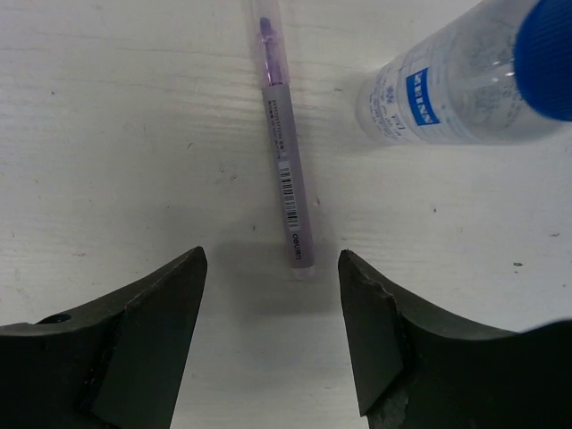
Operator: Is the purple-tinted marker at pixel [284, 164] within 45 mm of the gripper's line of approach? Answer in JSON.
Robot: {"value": true}
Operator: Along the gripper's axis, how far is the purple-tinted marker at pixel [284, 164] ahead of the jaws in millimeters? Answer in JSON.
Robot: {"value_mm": 25}
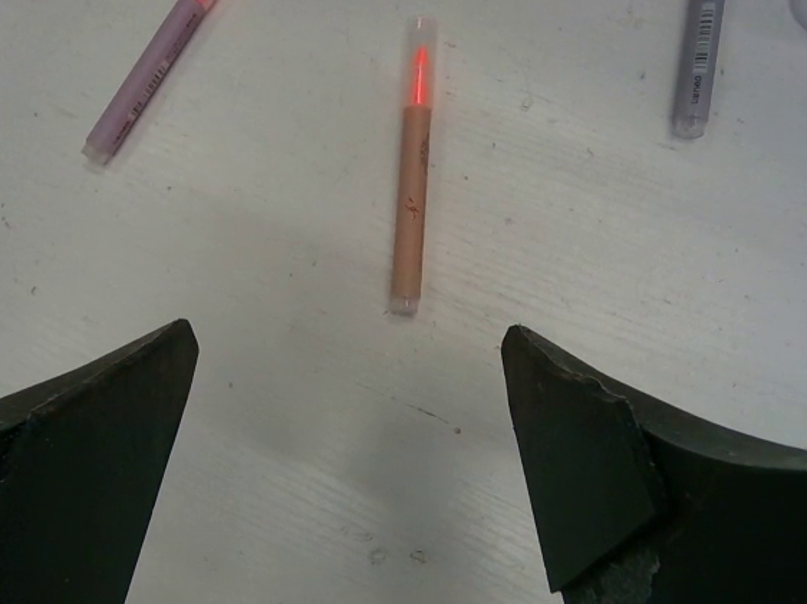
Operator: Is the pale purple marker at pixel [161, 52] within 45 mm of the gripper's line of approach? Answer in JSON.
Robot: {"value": false}
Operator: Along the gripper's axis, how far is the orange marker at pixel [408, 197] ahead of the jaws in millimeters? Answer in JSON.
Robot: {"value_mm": 81}
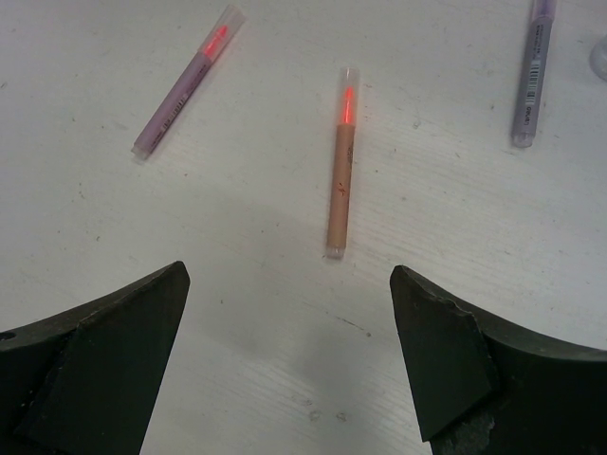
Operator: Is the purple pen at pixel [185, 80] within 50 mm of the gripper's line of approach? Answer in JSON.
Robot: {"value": false}
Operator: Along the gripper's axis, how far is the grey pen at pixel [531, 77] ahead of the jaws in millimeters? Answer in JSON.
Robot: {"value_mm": 129}
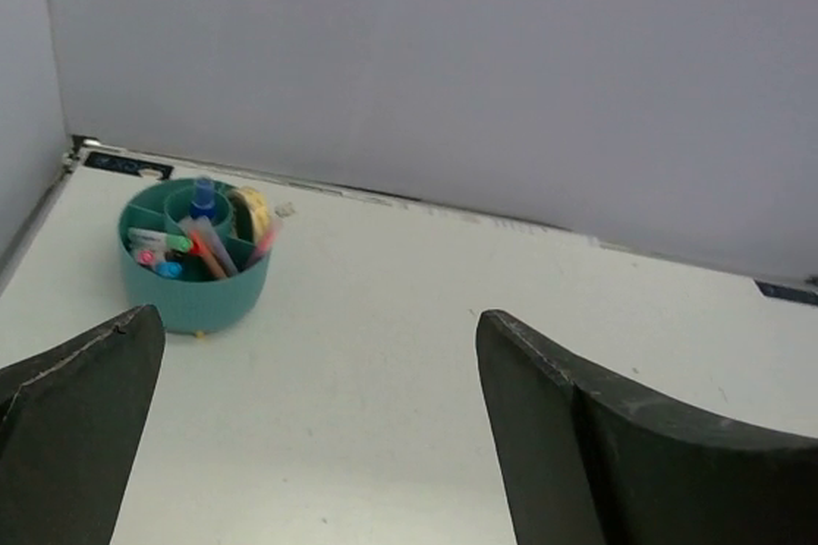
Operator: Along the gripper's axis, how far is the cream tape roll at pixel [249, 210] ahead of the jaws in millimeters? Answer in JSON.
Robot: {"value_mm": 299}
